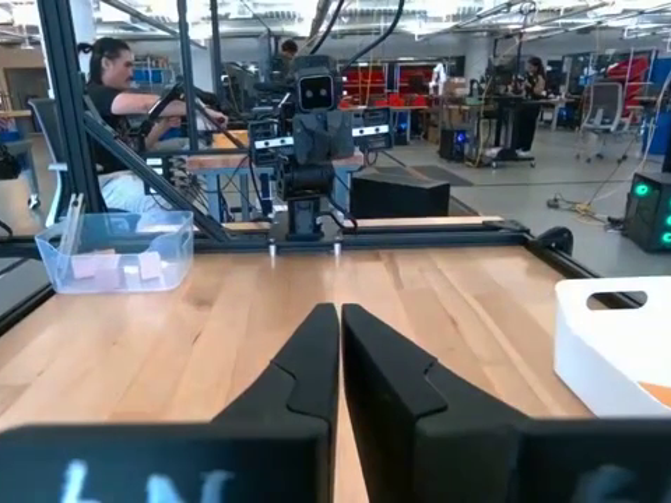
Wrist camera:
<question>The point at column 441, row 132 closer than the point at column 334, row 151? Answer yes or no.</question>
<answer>No</answer>
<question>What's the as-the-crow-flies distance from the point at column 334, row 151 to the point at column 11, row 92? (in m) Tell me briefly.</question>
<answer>Estimated: 4.86 m.</answer>
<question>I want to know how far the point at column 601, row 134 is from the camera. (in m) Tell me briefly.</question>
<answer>The point at column 601, row 134 sits about 5.22 m away.</answer>
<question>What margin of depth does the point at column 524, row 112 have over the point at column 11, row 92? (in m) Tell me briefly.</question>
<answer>Looks like 1.24 m.</answer>
